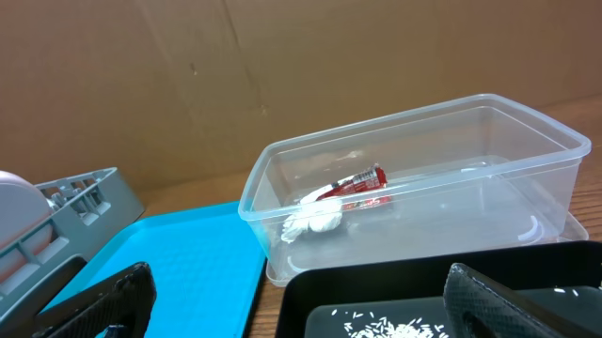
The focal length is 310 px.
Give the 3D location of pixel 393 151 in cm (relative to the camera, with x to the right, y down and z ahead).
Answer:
(13.6, -2.3, 43.6)

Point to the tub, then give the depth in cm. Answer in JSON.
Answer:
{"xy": [527, 178], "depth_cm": 25.5}

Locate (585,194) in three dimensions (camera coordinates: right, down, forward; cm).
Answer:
(31.7, 3.0, 33.4)

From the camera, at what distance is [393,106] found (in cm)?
57.5

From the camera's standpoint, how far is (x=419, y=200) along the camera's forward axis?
0.269m

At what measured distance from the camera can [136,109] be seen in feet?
2.071

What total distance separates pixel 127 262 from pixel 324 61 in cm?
46.8

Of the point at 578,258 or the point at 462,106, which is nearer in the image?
the point at 578,258

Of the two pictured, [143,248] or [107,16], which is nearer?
[143,248]

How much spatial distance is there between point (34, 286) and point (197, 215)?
0.232 m

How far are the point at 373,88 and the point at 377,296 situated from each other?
1.281 feet

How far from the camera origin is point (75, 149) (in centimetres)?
69.5

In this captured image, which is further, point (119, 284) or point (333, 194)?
point (333, 194)

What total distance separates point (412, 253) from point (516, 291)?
90 mm

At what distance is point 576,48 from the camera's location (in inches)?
19.87

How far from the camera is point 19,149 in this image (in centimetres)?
71.2

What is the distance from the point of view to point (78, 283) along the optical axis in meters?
0.444

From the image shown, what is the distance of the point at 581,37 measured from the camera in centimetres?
49.7
